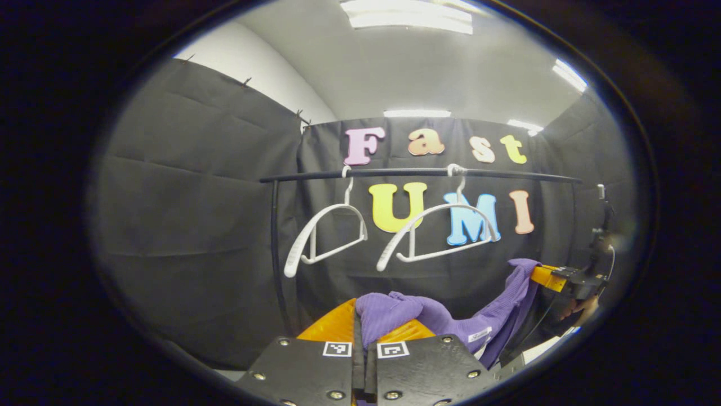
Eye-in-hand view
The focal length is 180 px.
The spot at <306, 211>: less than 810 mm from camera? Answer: No.
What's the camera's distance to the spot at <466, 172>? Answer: 319 mm.
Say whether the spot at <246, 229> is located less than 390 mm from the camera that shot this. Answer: No.
